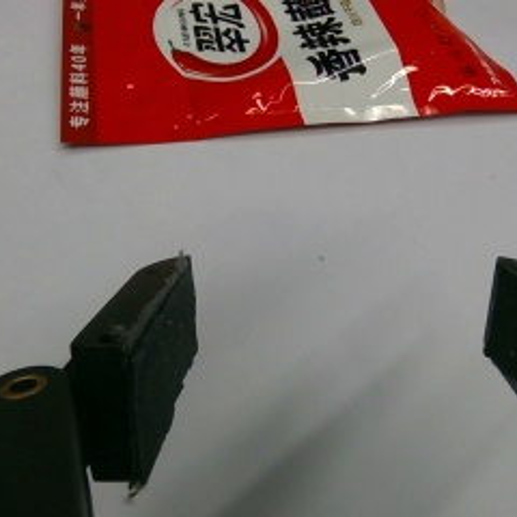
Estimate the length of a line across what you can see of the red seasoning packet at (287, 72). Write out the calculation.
True size ≈ 22.1 cm
Endpoints: (63, 72), (507, 72)
Apparent size = 507 − 63 = 444 px
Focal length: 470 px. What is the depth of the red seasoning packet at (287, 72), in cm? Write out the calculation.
Depth = focal length × true size / apparent size = 470 × 22.1 / 444 = 23.4 cm
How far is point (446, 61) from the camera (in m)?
0.240
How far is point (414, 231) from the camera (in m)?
0.187
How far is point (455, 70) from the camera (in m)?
0.238
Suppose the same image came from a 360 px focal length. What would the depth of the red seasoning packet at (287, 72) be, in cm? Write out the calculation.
Depth = focal length × true size / apparent size = 360 × 22.1 / 444 = 17.9 cm
